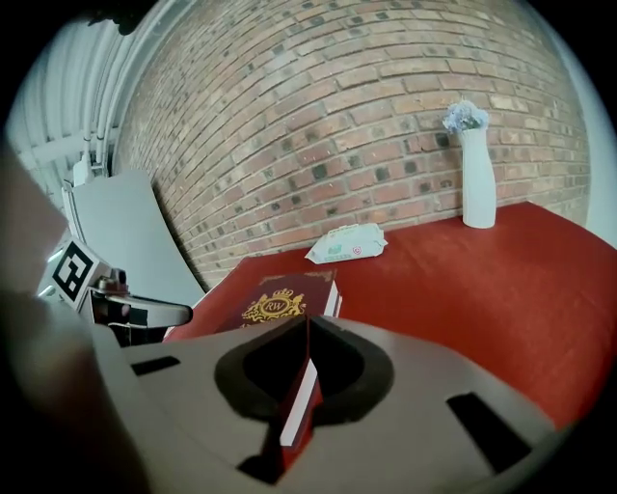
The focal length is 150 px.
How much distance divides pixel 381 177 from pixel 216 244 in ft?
2.61

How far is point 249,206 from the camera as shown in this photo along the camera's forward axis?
54.0 centimetres

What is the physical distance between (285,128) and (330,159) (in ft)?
0.57

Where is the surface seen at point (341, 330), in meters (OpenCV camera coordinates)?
(0.020, 0.051, 0.078)

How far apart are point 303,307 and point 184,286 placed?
1016 mm

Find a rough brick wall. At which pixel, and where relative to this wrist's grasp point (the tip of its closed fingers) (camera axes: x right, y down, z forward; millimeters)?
[337,124], offset (90, -389, 231)

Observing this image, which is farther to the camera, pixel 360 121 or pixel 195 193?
pixel 195 193

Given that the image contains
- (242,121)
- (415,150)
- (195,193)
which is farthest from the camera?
(195,193)

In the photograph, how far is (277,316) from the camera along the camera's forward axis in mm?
168

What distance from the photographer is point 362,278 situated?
27.7 centimetres

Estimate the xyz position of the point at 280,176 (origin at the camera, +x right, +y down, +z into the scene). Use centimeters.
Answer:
(-9.4, -22.6, 45.2)

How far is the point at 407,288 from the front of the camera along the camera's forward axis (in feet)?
0.69

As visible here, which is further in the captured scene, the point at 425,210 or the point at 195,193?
the point at 195,193

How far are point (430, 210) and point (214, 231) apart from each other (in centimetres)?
89.7

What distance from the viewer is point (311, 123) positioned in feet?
1.16

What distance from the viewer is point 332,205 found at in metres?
0.45

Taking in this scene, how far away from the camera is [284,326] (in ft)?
0.28

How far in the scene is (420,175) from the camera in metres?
0.33
